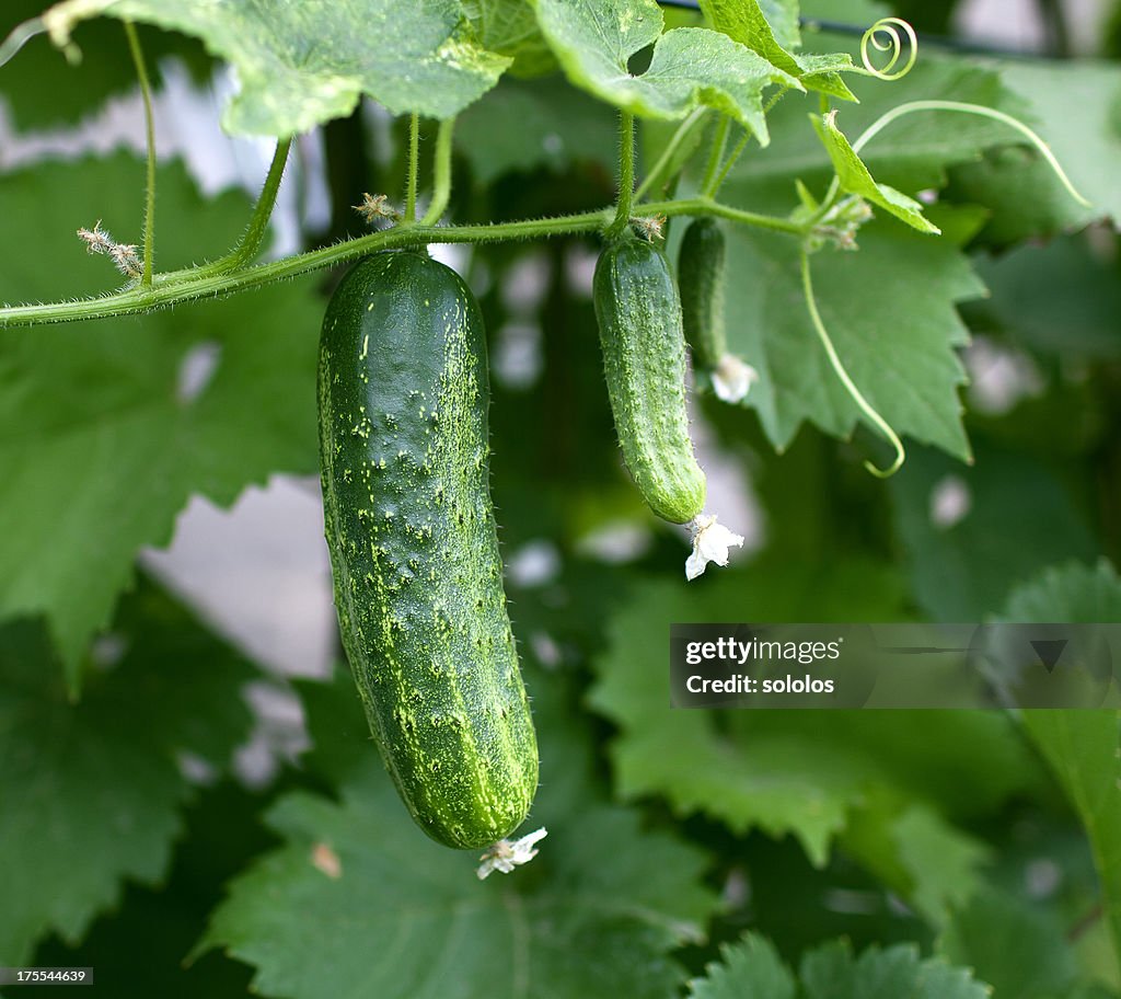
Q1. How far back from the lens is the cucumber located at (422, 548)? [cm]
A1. I'd say 31.7 cm.

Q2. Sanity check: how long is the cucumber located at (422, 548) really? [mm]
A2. About 116 mm.

